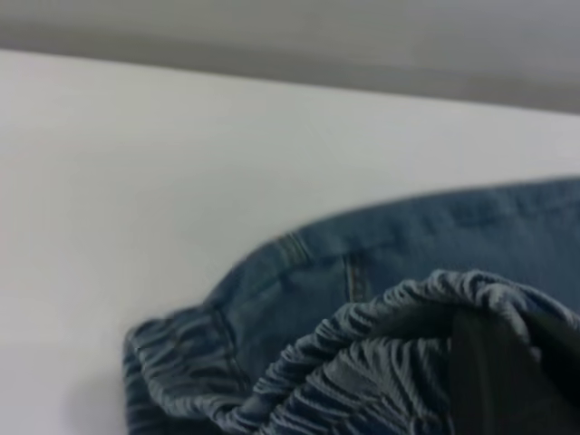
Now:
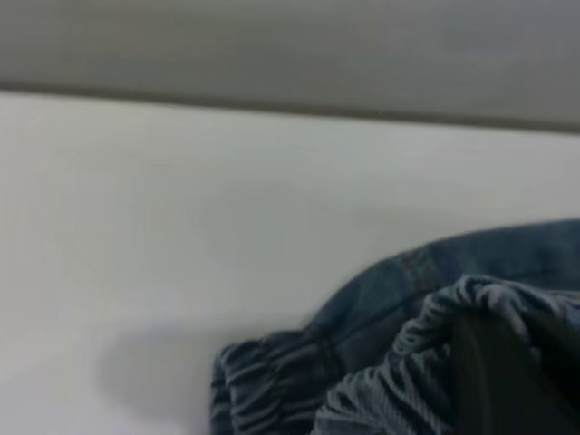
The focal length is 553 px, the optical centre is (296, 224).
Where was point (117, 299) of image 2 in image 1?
[39, 220]
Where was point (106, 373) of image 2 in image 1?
[28, 274]
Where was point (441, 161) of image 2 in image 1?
[315, 125]
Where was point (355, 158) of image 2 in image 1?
[244, 120]
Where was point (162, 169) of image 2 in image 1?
[81, 123]
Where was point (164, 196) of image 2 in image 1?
[82, 143]
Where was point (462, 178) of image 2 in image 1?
[331, 138]
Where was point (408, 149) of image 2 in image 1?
[288, 114]
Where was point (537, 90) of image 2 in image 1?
[404, 76]
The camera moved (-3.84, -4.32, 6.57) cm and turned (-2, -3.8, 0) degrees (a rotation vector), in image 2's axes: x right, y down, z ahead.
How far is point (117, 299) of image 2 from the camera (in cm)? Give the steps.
Same point in image 1: (39, 220)
Lens distortion: small
Without the rotation = (39, 220) rotated by (2, 3.8, 0) degrees = (82, 201)
Parallax in y = 201 − 299 = -98 px
Pixels from centre = 201 − 224 = -23 px
Depth = (focal length × move down − pixels from centre × move ahead) ÷ parallax = (553 × (-4.32) − (-23) × 6.57) ÷ (-98) = (-2388.96 − (-151.11)) ÷ (-98) = -2237.85 ÷ (-98) = 22.8 cm
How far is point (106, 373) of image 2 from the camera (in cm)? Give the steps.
Same point in image 1: (28, 274)
Lens distortion: small
Without the rotation = (28, 274) rotated by (2, 3.8, 0) degrees = (73, 253)
Parallax in y = 253 − 373 = -120 px
Pixels from centre = 253 − 224 = 29 px
Depth = (focal length × move down − pixels from centre × move ahead) ÷ parallax = (553 × (-4.32) − 29 × 6.57) ÷ (-120) = (-2388.96 − 190.53) ÷ (-120) = -2579.49 ÷ (-120) = 21.5 cm
